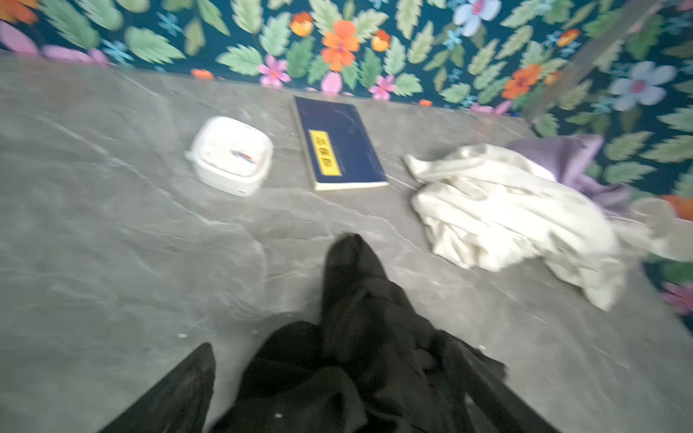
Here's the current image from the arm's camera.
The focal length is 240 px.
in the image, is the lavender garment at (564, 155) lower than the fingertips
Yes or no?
No.

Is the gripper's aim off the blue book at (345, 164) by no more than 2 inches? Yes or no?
yes

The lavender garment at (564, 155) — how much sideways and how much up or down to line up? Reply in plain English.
Move 11.9 inches right and 0.7 inches up to align with the lavender garment.

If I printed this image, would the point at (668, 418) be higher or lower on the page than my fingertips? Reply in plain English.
The point at (668, 418) is lower in the image.

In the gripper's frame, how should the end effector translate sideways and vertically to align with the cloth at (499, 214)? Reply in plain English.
The sideways and vertical offset from the gripper's axis to the cloth at (499, 214) is 8.8 inches right and 1.9 inches down.

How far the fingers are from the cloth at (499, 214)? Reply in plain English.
Something like 12.5 inches.

